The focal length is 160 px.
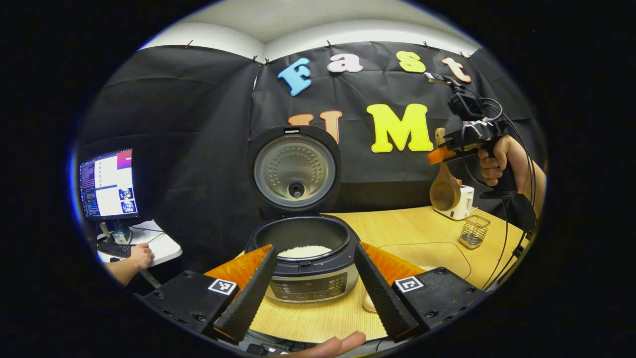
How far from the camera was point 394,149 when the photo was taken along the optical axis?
2.263 feet

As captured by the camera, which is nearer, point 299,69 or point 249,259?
point 249,259

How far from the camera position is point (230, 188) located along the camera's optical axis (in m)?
0.805

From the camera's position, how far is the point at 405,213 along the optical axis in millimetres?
665

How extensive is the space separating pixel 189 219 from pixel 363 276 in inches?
34.33

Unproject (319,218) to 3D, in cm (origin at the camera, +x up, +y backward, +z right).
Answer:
(-9.9, -35.7, 0.6)

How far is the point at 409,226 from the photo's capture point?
52.1 centimetres

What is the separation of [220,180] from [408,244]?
0.921 meters

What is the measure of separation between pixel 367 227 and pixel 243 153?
81.4 cm

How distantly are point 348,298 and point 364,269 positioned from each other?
21.9 cm

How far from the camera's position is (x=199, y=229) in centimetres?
63.9

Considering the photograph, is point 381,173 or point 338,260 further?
point 381,173

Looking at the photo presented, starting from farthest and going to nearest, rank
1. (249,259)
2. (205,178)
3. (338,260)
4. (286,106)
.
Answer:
(286,106), (205,178), (338,260), (249,259)

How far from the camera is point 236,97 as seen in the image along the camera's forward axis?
78.2 cm

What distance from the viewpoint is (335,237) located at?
0.324 metres

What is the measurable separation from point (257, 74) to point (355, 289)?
141.0cm

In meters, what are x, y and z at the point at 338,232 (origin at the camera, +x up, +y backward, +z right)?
(-0.126, -0.319, 0.046)

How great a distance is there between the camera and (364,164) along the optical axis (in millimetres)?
751

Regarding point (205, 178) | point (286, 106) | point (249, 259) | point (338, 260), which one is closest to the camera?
point (249, 259)

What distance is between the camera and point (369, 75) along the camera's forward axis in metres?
0.651

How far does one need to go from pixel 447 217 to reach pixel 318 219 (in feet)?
2.033

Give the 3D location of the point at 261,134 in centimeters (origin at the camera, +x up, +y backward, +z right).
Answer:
(11.0, -30.2, -11.5)

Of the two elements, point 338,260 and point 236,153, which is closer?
point 338,260
